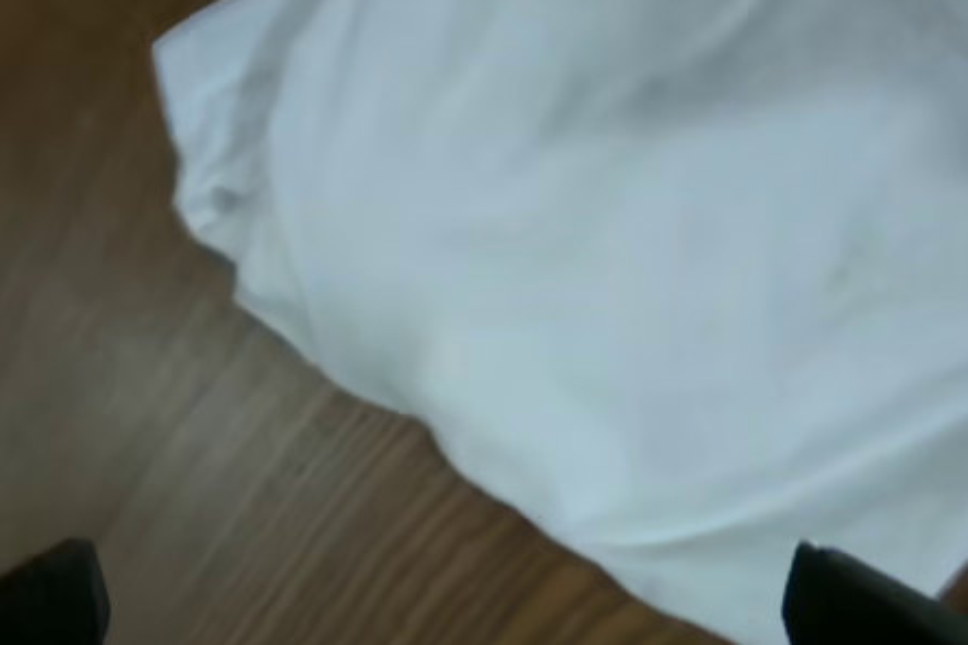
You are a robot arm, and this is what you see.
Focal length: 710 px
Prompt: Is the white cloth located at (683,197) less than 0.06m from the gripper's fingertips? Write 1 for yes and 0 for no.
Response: 0

